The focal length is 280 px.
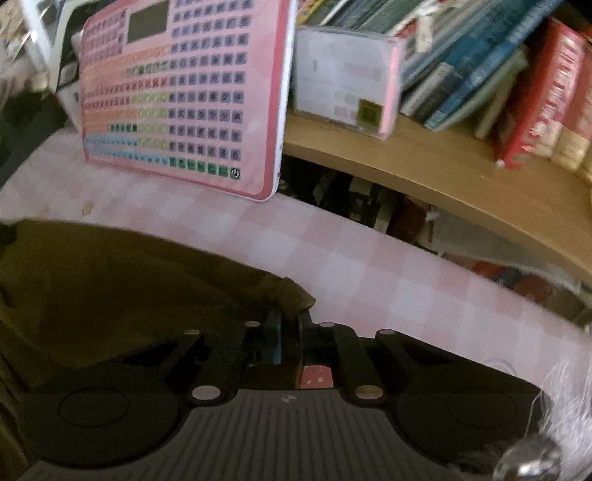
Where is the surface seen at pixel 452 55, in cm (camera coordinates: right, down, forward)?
(11.5, -14.0, 13.8)

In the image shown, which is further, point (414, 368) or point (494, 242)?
point (494, 242)

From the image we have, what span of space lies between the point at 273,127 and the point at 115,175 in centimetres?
21.2

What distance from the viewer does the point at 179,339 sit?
0.270ft

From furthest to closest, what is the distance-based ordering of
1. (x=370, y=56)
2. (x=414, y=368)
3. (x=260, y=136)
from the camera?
(x=260, y=136) → (x=370, y=56) → (x=414, y=368)

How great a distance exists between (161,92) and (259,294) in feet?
0.636

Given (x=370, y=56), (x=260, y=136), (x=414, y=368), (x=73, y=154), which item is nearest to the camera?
(x=414, y=368)

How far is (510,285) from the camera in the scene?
18.0 cm

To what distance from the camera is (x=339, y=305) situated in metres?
0.184

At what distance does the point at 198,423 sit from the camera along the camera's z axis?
4.6 cm

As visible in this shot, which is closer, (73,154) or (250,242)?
(250,242)

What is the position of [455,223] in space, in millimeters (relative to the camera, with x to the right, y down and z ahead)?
(136, -23, 205)

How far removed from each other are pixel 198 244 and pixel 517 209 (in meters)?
0.258

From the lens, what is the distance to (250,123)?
0.189 metres

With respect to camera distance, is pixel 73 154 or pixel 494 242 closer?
pixel 494 242

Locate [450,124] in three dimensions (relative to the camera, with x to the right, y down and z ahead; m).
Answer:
(0.136, -0.108, 0.195)

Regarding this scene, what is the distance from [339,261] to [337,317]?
4.1cm

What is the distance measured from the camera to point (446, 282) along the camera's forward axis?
0.183 m

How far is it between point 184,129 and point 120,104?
9.6 centimetres

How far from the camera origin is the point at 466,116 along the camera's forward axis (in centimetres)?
18.1

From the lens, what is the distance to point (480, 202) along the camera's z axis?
0.556ft

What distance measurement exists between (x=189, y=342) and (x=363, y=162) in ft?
0.560

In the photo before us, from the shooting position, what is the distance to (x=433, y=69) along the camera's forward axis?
0.513 ft
